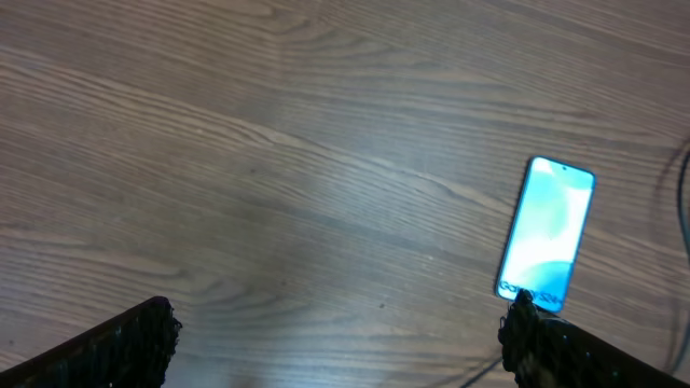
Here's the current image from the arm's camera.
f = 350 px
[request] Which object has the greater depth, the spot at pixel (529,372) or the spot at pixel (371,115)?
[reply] the spot at pixel (371,115)
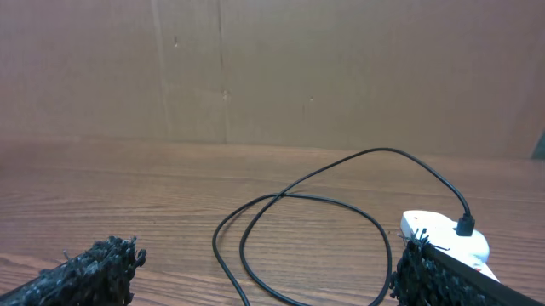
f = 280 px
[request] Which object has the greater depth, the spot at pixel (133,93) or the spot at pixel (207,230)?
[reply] the spot at pixel (133,93)
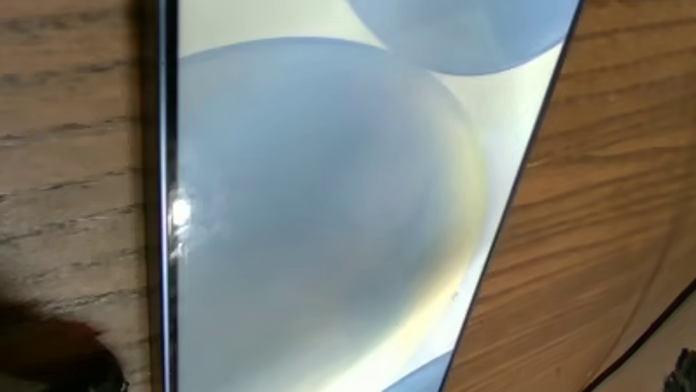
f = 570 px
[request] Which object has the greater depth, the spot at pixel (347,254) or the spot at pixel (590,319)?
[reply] the spot at pixel (590,319)
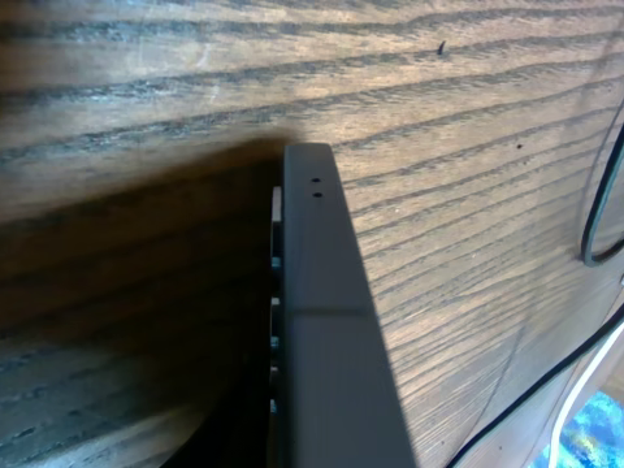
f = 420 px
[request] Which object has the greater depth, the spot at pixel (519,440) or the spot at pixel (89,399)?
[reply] the spot at pixel (519,440)
